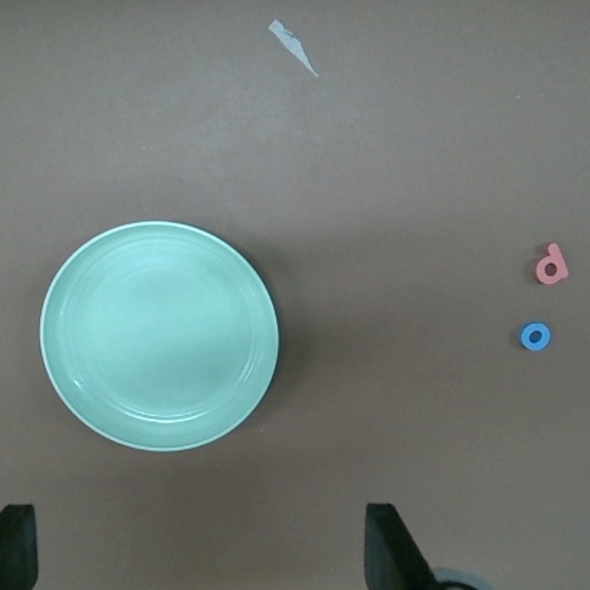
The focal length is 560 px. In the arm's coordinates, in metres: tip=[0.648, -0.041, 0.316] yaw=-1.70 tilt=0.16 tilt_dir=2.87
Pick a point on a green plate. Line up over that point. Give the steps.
Green plate: at (161, 324)
Where the gripper would land: (233, 288)
Offset right in the picture ~ -0.063 m
Offset up in the picture ~ -0.030 m
Picture right, in the arm's axes = (cos(yaw), sin(yaw)) = (cos(-1.70), sin(-1.70)) = (-0.129, -0.992)
Picture up, in the arm's axes = (-sin(yaw), cos(yaw)) = (0.992, -0.129)
Move = offset right * picture right + offset up * picture up = -0.063 * (-0.129, -0.992) + (-0.030) * (0.992, -0.129) = (-0.022, 0.066) m
New position = tip + move = (0.648, -0.041) + (-0.022, 0.066) = (0.626, 0.025) m
Distance to move = sqrt((-0.022)**2 + 0.066**2) = 0.070 m
Lined up already (within 0.02 m)? 0.070 >= 0.02, so no
